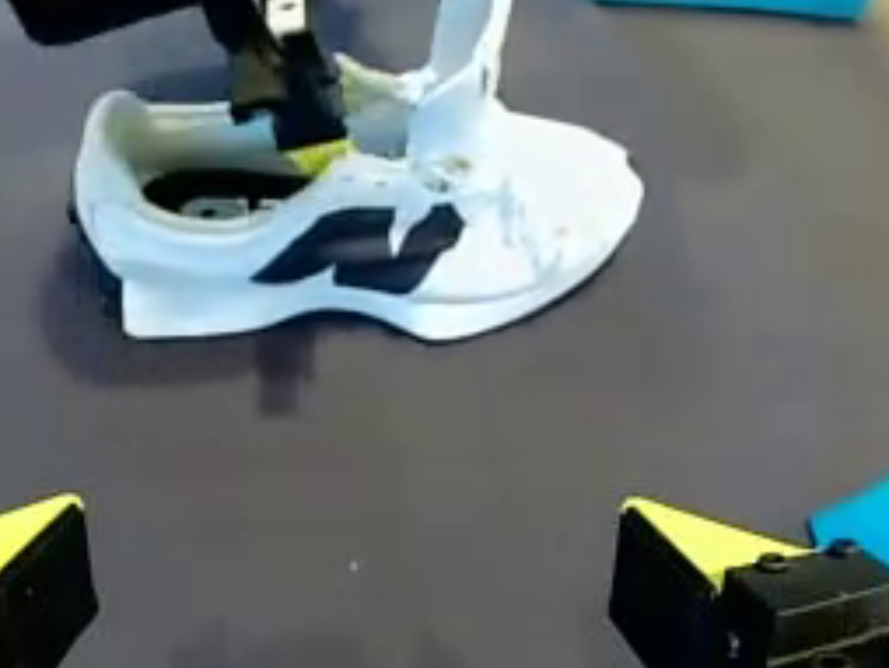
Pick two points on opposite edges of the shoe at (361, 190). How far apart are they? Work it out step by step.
True size ≈ 23.9 cm
Endpoints: (116, 278), (551, 123)
Size in the image = √((551 − 116)² + (278 − 123)²) = 462 px
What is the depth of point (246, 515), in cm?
32.3
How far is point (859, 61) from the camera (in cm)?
54.3
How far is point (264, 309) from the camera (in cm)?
36.4
